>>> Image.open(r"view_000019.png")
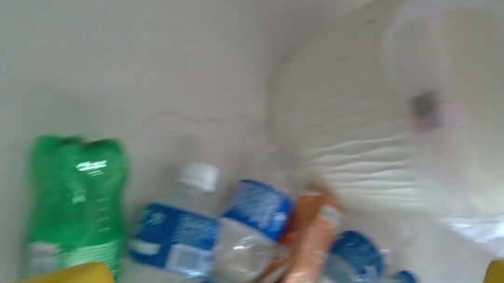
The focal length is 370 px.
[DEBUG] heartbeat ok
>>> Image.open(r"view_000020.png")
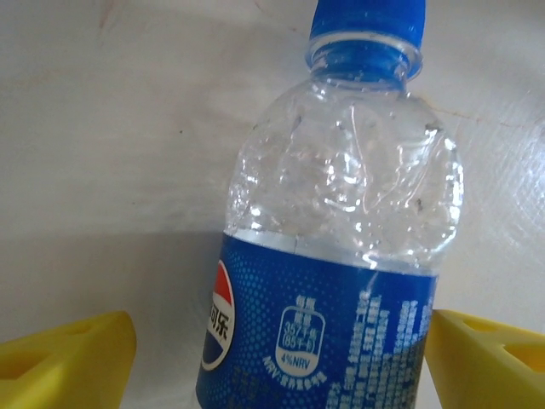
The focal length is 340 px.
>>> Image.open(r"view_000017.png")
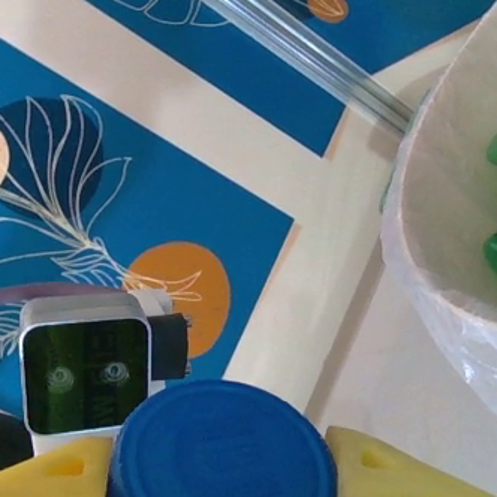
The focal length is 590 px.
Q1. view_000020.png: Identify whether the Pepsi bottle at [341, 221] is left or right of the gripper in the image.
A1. Right, no doubt.

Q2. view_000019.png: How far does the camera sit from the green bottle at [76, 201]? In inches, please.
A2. Around 9.2 in.

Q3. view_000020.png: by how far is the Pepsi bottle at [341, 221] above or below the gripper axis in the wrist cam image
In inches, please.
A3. A correction of 1.6 in up.

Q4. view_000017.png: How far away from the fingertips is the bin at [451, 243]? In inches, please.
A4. roughly 10.8 in

